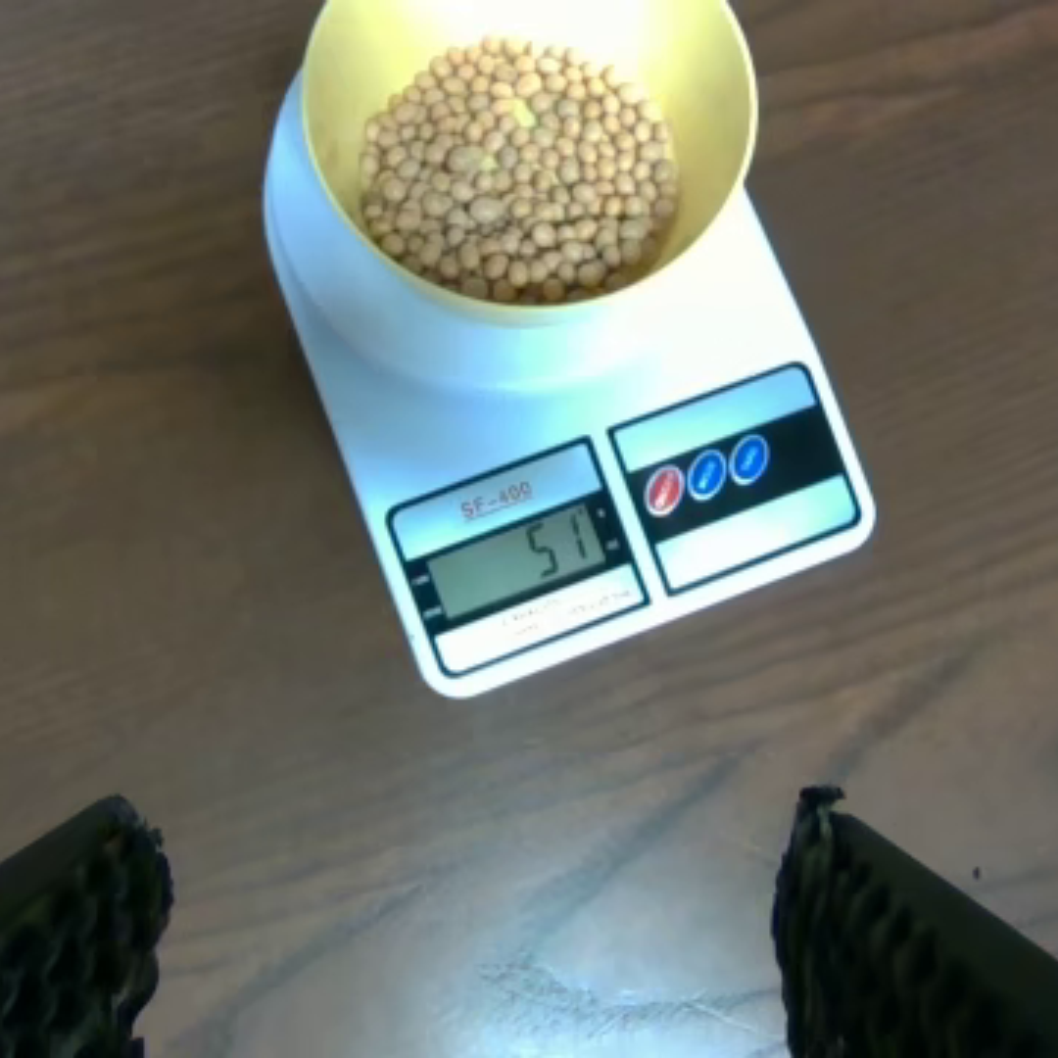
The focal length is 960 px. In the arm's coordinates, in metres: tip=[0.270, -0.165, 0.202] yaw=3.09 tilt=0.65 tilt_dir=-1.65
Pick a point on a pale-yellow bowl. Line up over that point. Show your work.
Pale-yellow bowl: at (671, 42)
Spot straight below the gripper: (460, 767)
Gap right in the picture ≈ 0.056 m
Gap up in the picture ≈ 0.205 m
Picture right, in the arm's axes = (cos(yaw), sin(yaw)) = (cos(3.09), sin(3.09)) = (-0.999, 0.052)
Picture up, in the arm's axes = (-sin(yaw), cos(yaw)) = (-0.052, -0.999)
Move = gap right × picture right + gap up × picture up = 0.056 × (-0.999, 0.052) + 0.205 × (-0.052, -0.999) = (-0.067, -0.202) m
New position = tip + move = (0.270, -0.165) + (-0.067, -0.202) = (0.203, -0.367) m
Distance to move = √((-0.067)² + (-0.202)²) = 0.213 m
Already lined up (within 0.02 m)? 0.213 ≥ 0.02, so no
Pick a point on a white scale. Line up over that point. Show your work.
White scale: at (606, 474)
Spot straight below the gripper: (460, 767)
Gap right in the picture ≈ 0.043 m
Gap up in the picture ≈ 0.089 m
Picture right, in the arm's axes = (cos(yaw), sin(yaw)) = (cos(3.09), sin(3.09)) = (-0.999, 0.052)
Picture up, in the arm's axes = (-sin(yaw), cos(yaw)) = (-0.052, -0.999)
Move = gap right × picture right + gap up × picture up = 0.043 × (-0.999, 0.052) + 0.089 × (-0.052, -0.999) = (-0.048, -0.087) m
New position = tip + move = (0.270, -0.165) + (-0.048, -0.087) = (0.222, -0.252) m
Distance to move = √((-0.048)² + (-0.087)²) = 0.099 m
Already lined up (within 0.02 m)? 0.099 ≥ 0.02, so no
